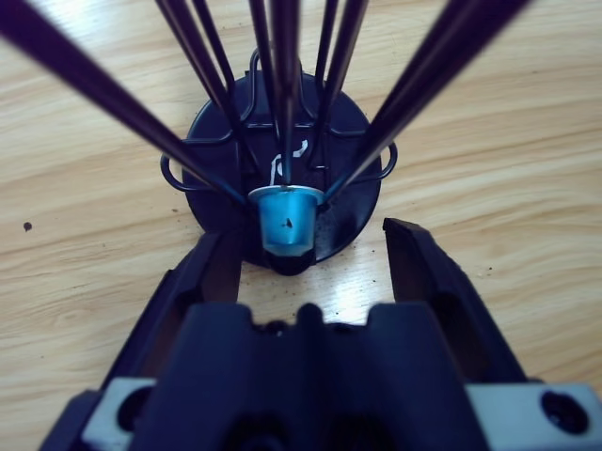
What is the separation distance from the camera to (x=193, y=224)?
0.527ft

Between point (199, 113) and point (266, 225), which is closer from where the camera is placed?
point (266, 225)

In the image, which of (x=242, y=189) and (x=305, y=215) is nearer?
(x=305, y=215)

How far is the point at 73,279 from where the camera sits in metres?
0.16

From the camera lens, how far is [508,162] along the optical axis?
0.17 meters

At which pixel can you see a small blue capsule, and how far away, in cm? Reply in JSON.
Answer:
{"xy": [287, 217], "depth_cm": 12.5}

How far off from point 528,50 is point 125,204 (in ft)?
0.87

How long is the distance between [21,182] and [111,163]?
0.174 feet

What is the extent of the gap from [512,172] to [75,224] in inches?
10.28

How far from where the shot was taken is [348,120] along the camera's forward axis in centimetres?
15.8

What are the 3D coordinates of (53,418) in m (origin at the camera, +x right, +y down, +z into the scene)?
(-0.149, 0.105, 0.155)

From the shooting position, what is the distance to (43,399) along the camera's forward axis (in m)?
0.15

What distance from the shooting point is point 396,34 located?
0.17 metres

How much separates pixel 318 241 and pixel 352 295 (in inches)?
1.53

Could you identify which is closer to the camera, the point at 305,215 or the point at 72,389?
the point at 305,215

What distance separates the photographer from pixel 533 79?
0.17 meters

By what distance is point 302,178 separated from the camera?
0.516ft

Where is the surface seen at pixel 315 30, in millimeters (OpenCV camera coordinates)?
(4, -124, 165)
